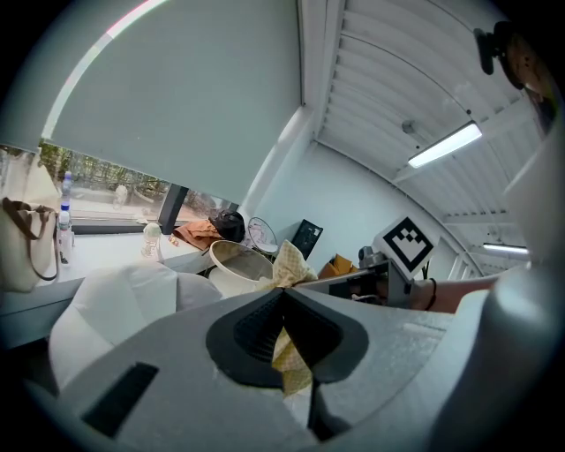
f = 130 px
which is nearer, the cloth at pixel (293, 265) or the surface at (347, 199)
cloth at pixel (293, 265)
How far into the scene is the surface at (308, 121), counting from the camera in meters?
1.71
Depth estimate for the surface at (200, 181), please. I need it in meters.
0.89
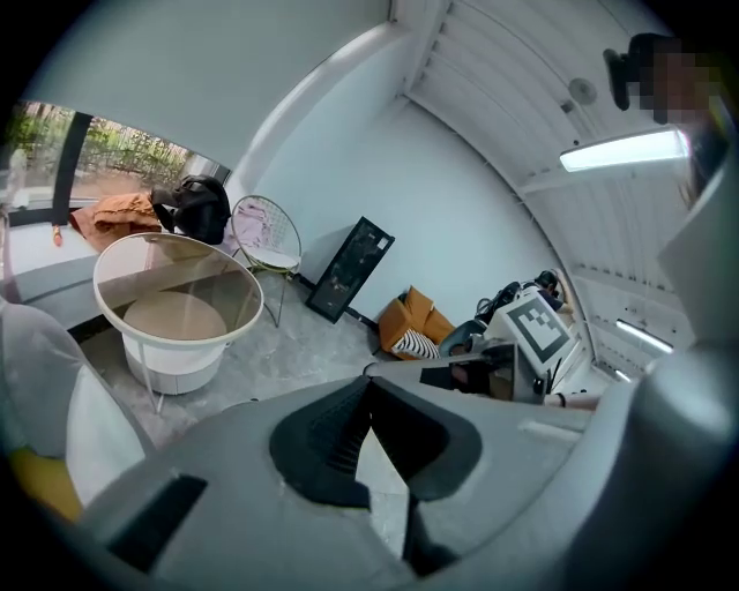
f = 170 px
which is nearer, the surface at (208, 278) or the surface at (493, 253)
surface at (208, 278)
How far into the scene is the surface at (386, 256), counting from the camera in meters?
2.06
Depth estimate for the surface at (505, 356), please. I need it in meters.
0.11
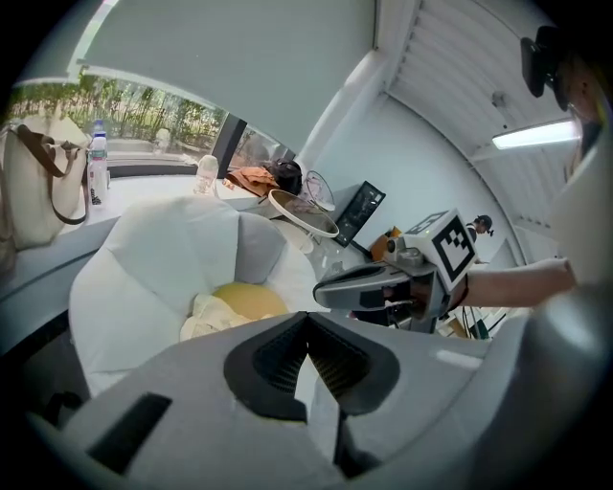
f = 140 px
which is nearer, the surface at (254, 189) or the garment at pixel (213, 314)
garment at pixel (213, 314)
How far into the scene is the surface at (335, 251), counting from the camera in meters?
2.04
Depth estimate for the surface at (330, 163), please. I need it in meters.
2.37
